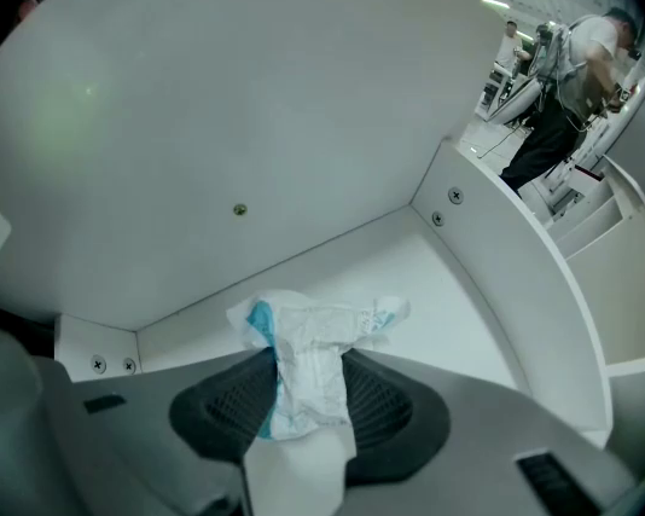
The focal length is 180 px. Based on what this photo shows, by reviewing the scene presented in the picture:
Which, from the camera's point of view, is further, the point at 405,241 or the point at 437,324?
the point at 405,241

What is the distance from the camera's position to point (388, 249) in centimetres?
17.2

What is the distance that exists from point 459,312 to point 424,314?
0.038 meters

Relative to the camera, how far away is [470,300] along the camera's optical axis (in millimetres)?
150

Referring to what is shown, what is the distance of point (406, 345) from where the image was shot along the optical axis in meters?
0.138

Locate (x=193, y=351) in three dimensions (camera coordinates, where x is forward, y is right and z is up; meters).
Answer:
(0.133, -0.117, -0.086)

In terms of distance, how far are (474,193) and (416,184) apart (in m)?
0.055

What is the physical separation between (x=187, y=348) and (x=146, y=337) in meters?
0.059

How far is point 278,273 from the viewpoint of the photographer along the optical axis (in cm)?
16.2

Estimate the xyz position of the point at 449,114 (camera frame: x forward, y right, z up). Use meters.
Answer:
(0.094, 0.091, 0.099)

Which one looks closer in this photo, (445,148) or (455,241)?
(445,148)

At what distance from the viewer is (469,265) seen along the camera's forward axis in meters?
0.148

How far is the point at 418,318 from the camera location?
0.147 m

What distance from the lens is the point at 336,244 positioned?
0.173 metres

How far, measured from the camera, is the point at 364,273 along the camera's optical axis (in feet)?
0.534

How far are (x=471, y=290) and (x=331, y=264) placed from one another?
0.142 metres
